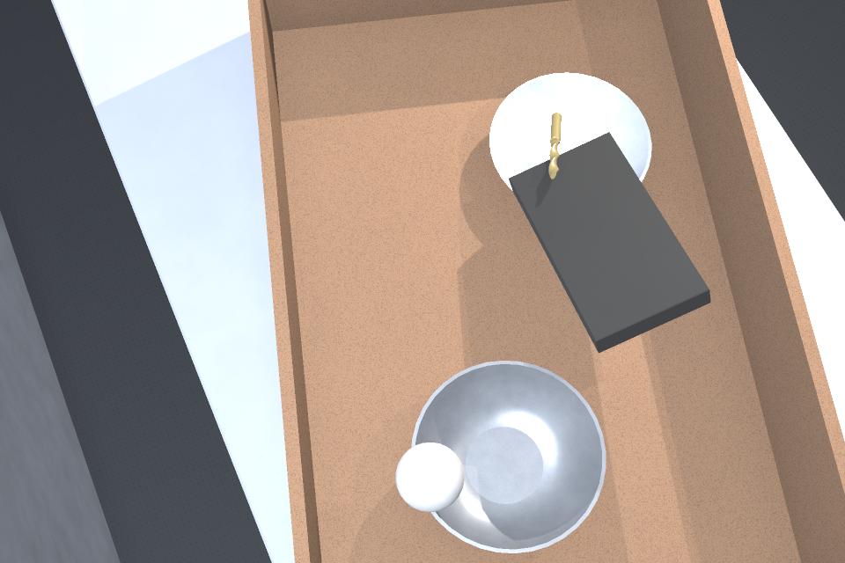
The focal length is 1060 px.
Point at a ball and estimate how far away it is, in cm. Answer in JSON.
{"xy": [429, 477], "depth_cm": 77.5}
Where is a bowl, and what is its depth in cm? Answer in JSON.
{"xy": [516, 455], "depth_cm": 87.4}
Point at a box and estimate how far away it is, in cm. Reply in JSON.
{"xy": [608, 243], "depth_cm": 85.7}
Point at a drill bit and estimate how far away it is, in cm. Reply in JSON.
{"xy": [554, 142], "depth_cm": 92.7}
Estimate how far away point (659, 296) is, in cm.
81.8
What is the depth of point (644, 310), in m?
0.82
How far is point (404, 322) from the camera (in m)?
0.92
